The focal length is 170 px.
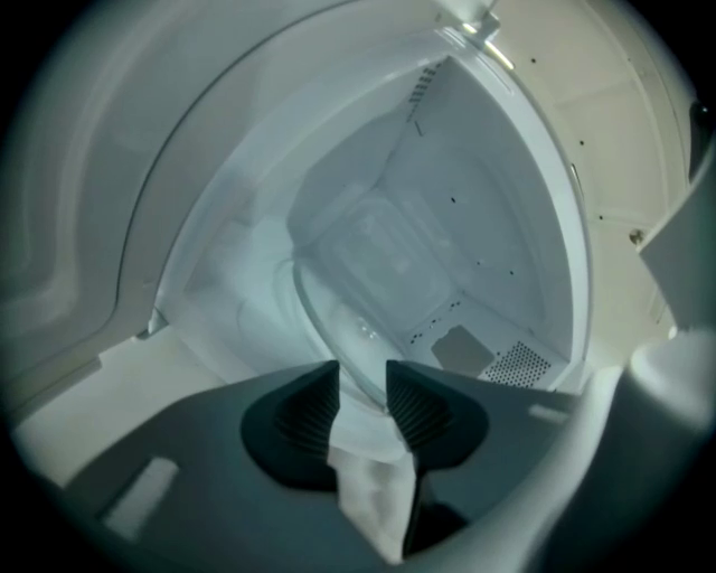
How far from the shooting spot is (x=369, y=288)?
33.4 cm

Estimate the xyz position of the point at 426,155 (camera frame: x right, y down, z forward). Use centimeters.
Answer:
(6.6, -12.2, 13.5)

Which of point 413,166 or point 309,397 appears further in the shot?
point 413,166

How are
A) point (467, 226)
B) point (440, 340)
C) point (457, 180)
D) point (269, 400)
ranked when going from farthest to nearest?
point (440, 340) → point (467, 226) → point (457, 180) → point (269, 400)

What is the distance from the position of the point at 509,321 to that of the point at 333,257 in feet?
1.040

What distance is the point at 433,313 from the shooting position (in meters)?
0.338

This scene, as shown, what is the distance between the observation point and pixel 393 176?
22.1 cm

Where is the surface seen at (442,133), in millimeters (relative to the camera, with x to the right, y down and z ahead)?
(65, -113, 97)

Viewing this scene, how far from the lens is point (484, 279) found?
9.29 inches

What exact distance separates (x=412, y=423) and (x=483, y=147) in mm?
174

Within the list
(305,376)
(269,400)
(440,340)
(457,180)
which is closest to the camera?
(269,400)

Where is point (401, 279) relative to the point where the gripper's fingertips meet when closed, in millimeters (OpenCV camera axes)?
(76, -54, 218)

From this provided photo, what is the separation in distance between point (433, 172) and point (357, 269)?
21.3 centimetres

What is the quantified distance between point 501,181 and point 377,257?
0.240m

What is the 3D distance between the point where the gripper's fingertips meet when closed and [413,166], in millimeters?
203

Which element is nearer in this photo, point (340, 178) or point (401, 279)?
point (340, 178)

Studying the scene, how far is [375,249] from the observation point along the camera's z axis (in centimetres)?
31.7

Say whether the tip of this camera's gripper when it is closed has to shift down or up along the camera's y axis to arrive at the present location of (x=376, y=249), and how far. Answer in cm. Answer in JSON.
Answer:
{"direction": "up", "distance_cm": 11.2}

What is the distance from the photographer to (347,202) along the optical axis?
10.30 inches

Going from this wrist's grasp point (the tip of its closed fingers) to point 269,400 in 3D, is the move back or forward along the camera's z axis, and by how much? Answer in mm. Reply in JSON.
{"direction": "back", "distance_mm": 59}

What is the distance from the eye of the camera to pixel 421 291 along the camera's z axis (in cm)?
33.2

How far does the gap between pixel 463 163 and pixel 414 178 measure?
90 mm

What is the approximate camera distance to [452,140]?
9.7 cm

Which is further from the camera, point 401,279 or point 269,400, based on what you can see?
point 401,279

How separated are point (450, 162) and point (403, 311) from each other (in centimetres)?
28.0

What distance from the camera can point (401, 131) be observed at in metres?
0.120

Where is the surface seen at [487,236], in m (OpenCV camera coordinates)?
(0.152, -0.051, 0.168)
